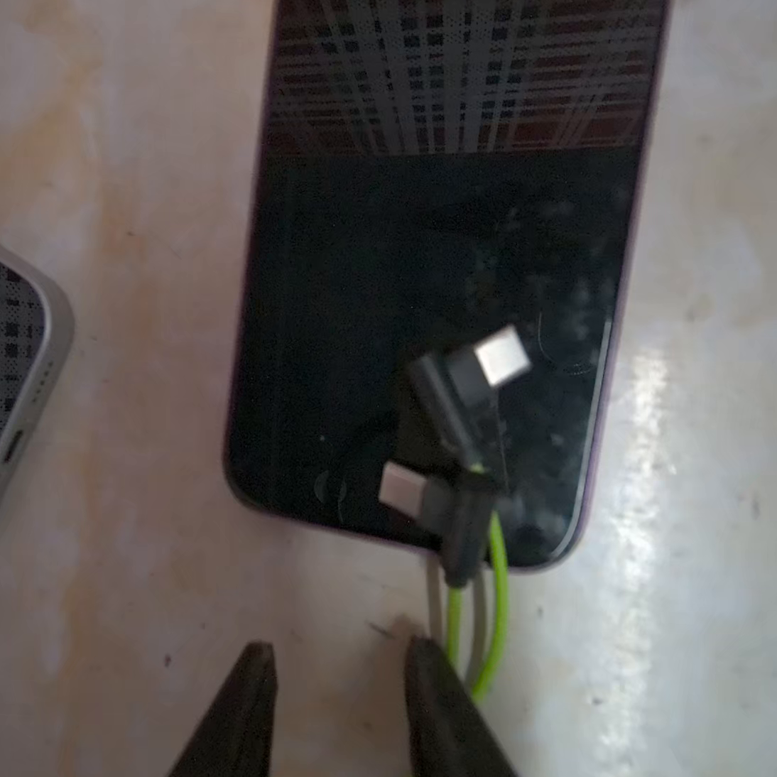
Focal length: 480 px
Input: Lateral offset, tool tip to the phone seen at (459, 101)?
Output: 23 mm to the right
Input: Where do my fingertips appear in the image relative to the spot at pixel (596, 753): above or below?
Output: above
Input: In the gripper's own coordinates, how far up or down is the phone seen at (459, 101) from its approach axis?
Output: 94 mm up
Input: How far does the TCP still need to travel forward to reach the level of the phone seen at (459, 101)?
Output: approximately 43 mm
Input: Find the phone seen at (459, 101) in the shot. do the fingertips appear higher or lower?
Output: lower
